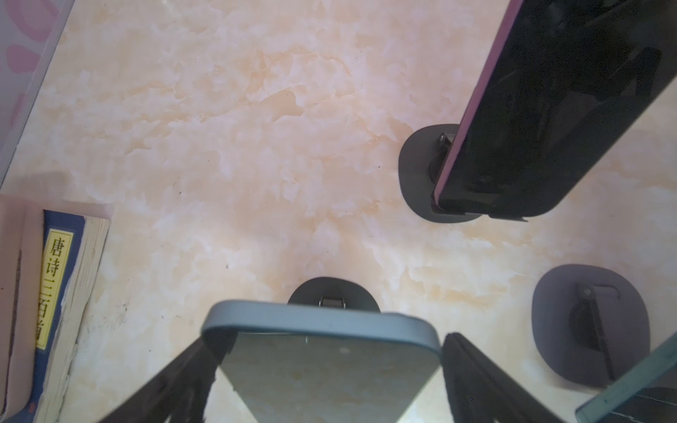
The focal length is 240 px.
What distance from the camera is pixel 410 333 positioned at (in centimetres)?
6.2

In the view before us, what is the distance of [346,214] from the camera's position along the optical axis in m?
0.21

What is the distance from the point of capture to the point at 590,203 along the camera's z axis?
193 mm

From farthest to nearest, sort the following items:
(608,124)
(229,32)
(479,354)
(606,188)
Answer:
(229,32)
(606,188)
(608,124)
(479,354)

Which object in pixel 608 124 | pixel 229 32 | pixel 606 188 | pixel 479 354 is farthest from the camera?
pixel 229 32

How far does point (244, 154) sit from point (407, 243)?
165 mm

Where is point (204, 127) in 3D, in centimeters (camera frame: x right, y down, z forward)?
(-12.1, -7.7, 22.9)

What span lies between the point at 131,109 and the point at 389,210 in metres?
0.27

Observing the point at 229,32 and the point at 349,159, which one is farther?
the point at 229,32

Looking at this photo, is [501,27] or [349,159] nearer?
[501,27]

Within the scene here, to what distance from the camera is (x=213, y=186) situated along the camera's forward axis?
220mm

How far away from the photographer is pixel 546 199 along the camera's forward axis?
138 millimetres

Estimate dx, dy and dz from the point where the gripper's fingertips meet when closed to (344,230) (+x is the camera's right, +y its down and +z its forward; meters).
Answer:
(0.014, -0.035, 0.111)

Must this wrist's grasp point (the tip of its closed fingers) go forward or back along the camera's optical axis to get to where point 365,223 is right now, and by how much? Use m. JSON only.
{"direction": "forward", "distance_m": 0.110}

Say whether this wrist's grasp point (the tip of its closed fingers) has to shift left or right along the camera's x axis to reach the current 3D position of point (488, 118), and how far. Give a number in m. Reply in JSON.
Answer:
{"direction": "right", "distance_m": 0.075}

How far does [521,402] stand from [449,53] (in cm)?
25.3

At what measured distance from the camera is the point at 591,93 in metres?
0.10

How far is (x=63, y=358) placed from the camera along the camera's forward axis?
0.20 metres

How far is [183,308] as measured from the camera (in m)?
0.20

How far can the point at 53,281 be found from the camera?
20.2 cm

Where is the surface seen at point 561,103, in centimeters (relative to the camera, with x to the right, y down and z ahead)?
(10.1, -4.4, 10.2)

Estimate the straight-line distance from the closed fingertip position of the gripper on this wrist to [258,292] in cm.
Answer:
12.5

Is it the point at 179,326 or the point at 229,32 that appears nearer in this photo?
the point at 179,326

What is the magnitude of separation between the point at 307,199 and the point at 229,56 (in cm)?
16.2

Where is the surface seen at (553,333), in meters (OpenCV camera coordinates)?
(0.172, 0.088, 0.181)

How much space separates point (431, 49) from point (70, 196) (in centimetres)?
37.1

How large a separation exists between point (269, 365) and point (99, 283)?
23.4 centimetres
